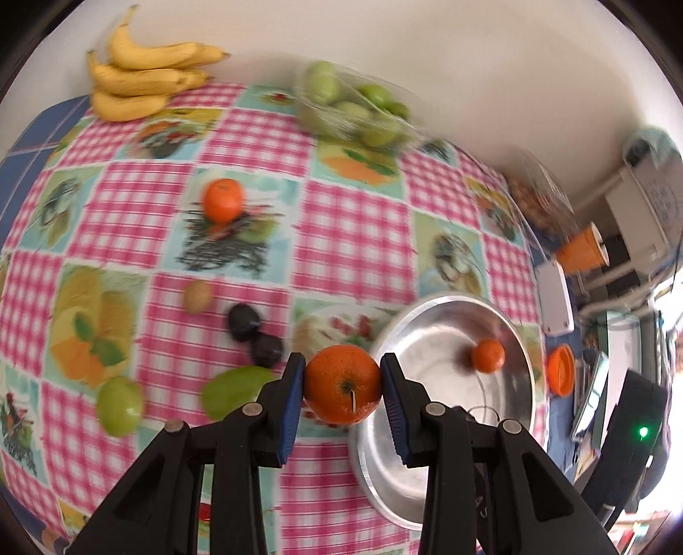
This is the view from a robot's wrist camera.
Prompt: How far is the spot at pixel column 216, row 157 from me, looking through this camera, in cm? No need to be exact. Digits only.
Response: 23

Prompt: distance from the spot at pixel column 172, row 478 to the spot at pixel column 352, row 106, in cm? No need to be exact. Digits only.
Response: 37

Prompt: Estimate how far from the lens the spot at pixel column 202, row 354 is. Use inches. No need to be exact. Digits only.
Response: 7

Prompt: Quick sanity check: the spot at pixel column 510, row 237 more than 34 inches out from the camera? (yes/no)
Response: No.

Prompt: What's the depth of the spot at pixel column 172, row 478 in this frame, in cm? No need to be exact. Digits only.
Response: 4

